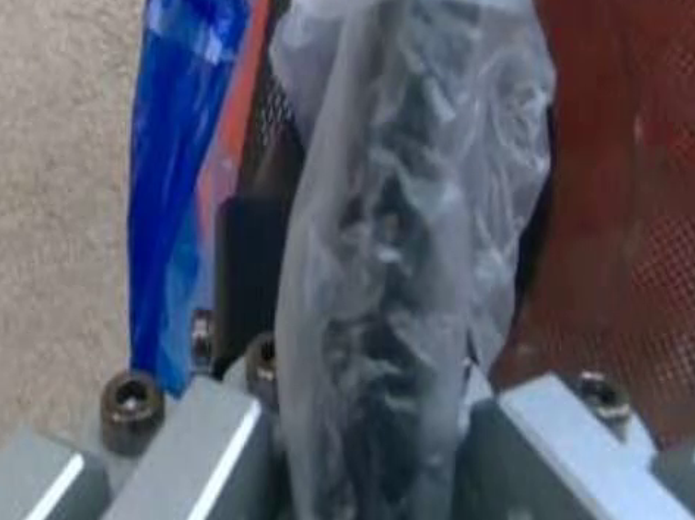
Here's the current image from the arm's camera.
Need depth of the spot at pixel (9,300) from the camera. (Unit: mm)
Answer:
The spot at pixel (9,300) sits about 392 mm away.
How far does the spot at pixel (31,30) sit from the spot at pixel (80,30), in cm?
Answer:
Roughly 3 cm in a straight line.
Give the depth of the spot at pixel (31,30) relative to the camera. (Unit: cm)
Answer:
41 cm from the camera.
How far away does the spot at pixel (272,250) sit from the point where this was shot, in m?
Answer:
Depth: 0.12 m.
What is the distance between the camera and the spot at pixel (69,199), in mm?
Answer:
It's roughly 410 mm from the lens.
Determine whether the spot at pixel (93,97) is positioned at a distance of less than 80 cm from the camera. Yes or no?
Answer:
yes
